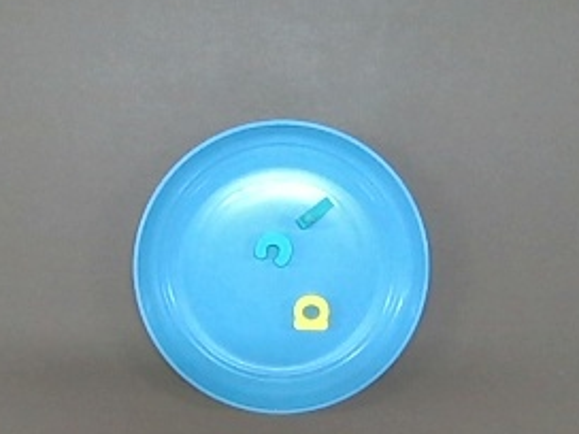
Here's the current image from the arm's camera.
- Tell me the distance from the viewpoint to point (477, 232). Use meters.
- 0.58 meters.
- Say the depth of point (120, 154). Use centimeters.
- 57 centimeters.
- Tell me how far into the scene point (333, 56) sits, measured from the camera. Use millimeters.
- 575 millimeters.
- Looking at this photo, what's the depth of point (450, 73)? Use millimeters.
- 579 millimeters.
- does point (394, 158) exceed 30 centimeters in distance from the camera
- Yes.
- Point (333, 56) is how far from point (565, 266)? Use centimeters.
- 22 centimeters.
